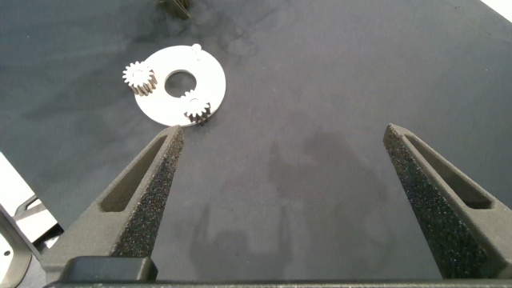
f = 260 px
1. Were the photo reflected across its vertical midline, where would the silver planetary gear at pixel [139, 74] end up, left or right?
right
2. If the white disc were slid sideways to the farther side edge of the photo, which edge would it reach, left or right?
right
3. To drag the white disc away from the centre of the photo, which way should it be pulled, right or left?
left
